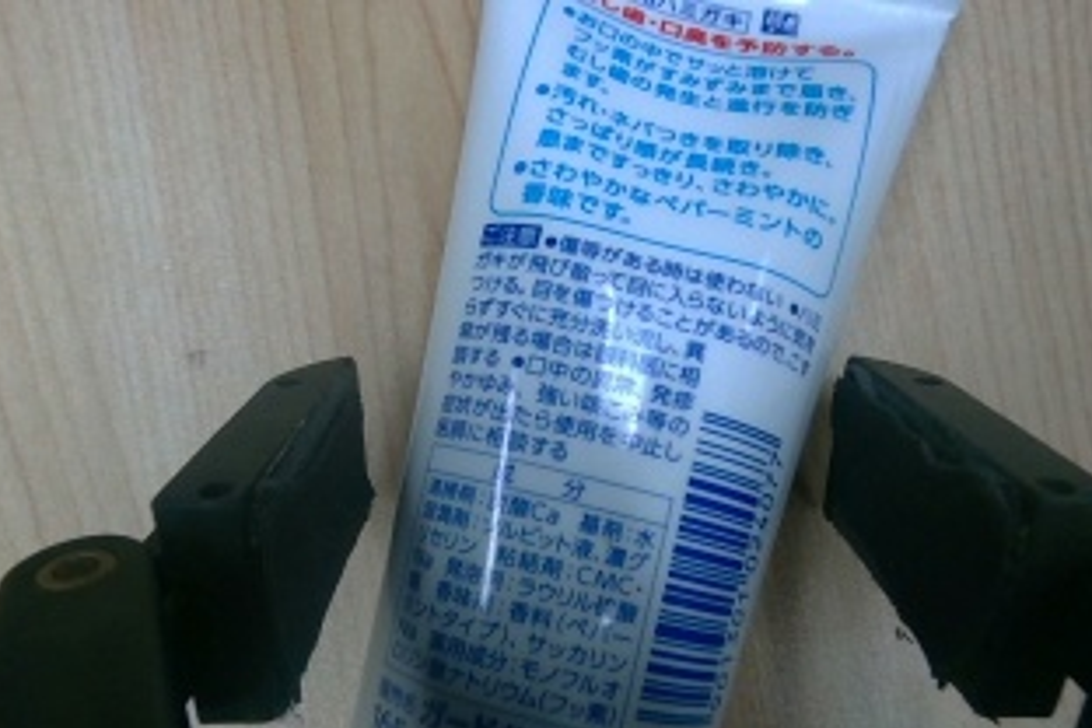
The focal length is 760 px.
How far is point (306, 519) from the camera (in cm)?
7.5
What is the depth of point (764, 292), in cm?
8.4
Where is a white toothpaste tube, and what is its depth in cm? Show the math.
Location: (628, 351)
Edges: (423, 379), (798, 447)
Apparent size = sqrt((798 - 423)^2 + (447 - 379)^2) = 381 px
Physical size: about 4.4 cm
Depth = focal length * physical size / apparent size = 760 * 4.4 / 381 = 8.8 cm
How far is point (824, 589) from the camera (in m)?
0.11
